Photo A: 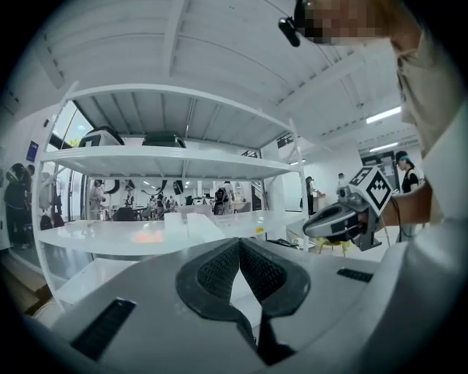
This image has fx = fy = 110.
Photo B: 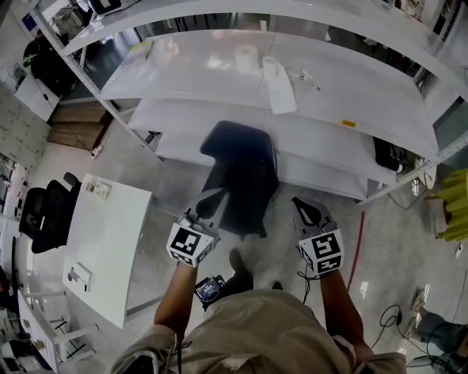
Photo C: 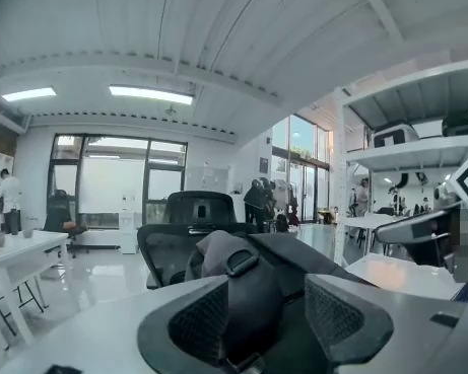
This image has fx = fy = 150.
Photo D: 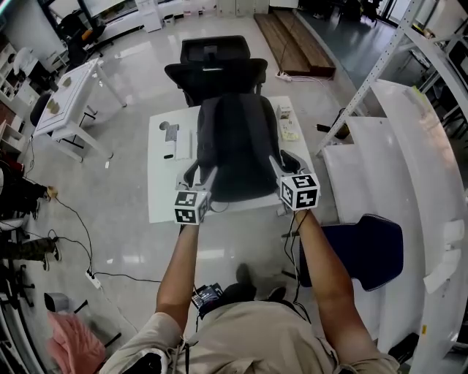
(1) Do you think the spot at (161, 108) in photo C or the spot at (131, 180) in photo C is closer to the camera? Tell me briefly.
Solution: Going with the spot at (161, 108) in photo C.
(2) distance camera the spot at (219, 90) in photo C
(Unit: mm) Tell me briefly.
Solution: Somewhere near 2551 millimetres.
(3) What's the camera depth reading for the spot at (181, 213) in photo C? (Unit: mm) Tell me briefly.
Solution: Close to 643 millimetres.
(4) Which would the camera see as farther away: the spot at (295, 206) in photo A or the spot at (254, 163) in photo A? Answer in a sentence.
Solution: The spot at (295, 206) in photo A sits farther back.
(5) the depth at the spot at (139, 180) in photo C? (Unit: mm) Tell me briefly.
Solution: 3735 millimetres, roughly.
